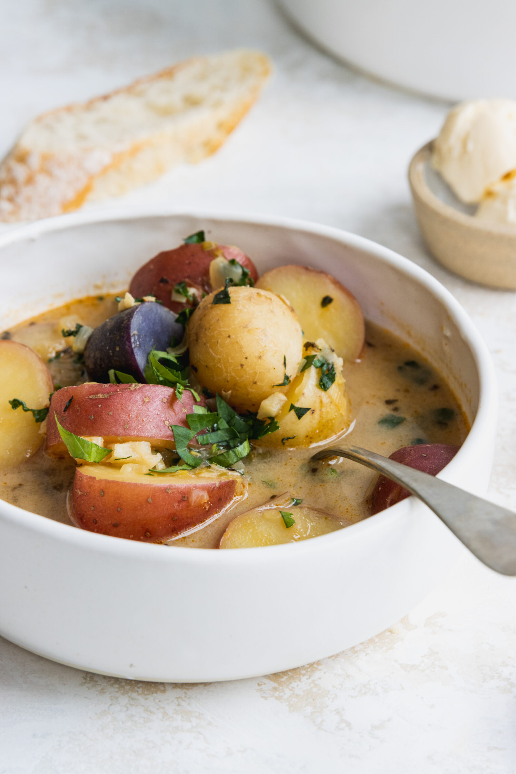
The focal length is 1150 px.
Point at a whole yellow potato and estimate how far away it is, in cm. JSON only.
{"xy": [245, 346], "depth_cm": 33.2}
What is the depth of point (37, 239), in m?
0.389
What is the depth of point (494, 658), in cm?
31.3
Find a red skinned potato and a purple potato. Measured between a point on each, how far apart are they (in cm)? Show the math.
Red skinned potato: at (149, 501), depth ≈ 29.8 cm
Purple potato: at (130, 341), depth ≈ 33.5 cm
Gap in the image plane ≈ 4.4 cm
Depth gap = 33.5 - 29.8 = 3.7 cm
Total distance = √(gap in the image plane² + depth gap²) = √(4.4² + 3.7²) = 5.7 cm
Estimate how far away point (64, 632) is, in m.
0.282
